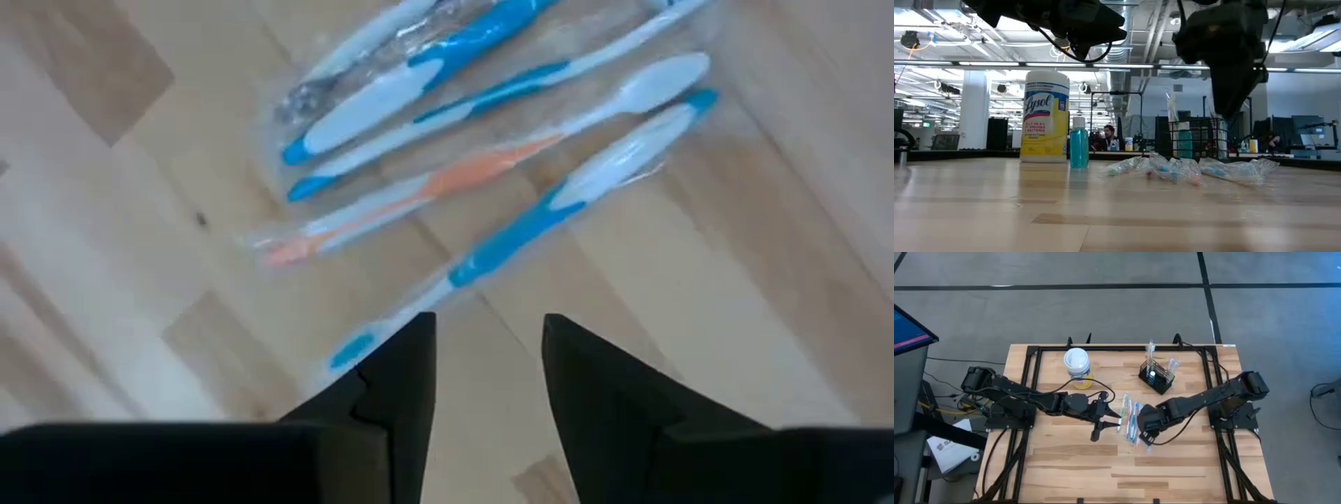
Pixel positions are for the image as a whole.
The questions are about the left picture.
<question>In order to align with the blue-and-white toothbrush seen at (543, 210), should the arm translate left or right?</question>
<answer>right</answer>
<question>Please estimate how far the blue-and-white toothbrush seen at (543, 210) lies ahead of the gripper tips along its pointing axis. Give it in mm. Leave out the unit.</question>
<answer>74</answer>
